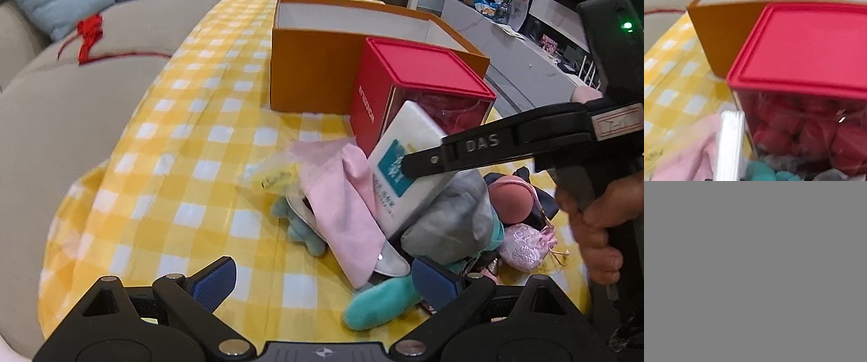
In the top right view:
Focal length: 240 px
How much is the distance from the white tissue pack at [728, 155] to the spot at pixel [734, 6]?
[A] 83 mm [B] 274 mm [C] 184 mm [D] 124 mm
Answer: C
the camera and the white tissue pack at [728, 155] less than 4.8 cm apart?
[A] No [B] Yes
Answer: A
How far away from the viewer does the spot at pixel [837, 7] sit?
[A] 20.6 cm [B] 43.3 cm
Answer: A
